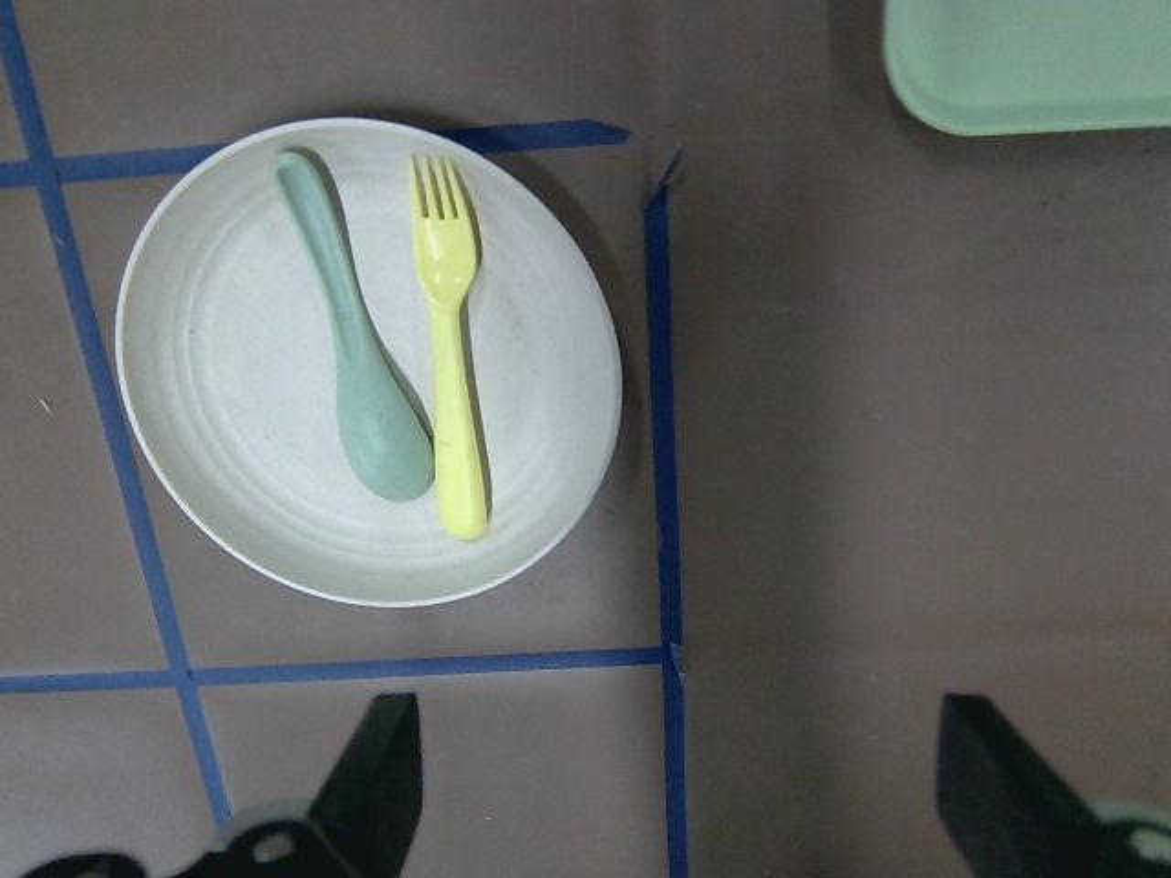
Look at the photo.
To pick up the plate at (222, 346), how wide is it across? 197 millimeters
